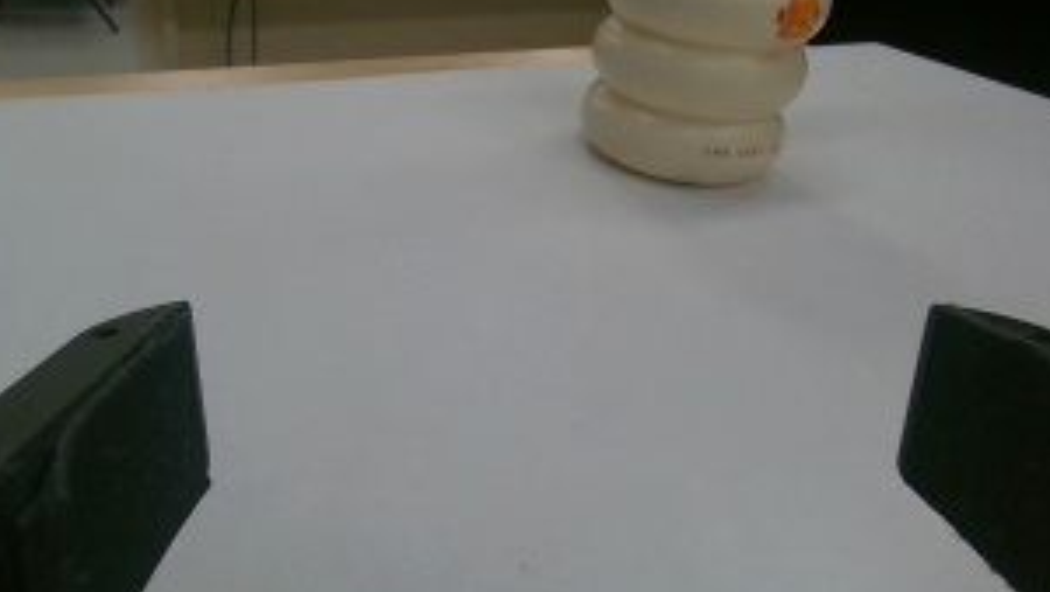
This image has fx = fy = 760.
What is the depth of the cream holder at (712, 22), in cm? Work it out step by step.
True size ≈ 9.6 cm
Edges: (597, 41), (803, 81)
Apparent size = sqrt((803 - 597)^2 + (81 - 41)^2) = 210 px
Distance = focal length * true size / apparent size = 760 * 9.6 / 210 = 34.7 cm
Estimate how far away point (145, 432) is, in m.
0.081
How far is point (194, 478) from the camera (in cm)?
9.3
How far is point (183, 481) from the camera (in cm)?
9.0
